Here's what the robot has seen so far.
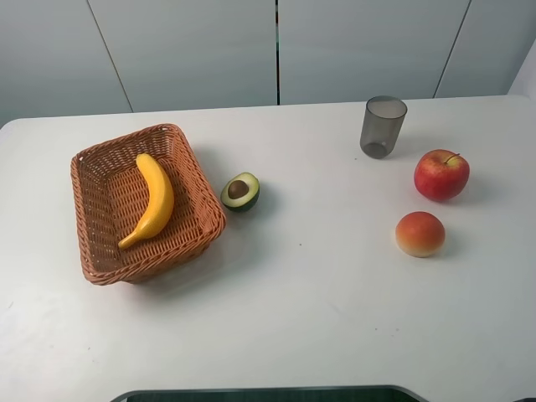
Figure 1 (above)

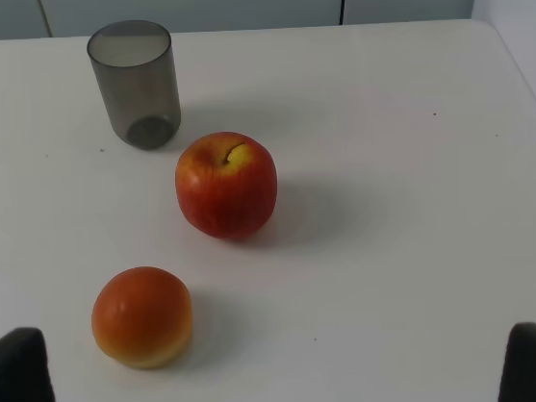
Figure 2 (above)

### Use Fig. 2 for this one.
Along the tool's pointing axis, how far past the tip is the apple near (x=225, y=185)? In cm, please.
Looks like 28.2 cm.

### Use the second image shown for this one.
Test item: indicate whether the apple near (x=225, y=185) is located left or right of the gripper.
Should be left.

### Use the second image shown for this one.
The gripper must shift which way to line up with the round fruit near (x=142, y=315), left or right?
I'd say left.

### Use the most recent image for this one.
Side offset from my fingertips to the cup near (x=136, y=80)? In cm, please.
9.8 cm to the left.

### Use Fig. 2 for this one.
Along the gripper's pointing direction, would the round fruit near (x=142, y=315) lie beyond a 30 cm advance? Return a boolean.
false

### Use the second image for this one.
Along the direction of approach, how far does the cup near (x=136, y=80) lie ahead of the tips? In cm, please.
36.8 cm from the fingertips.

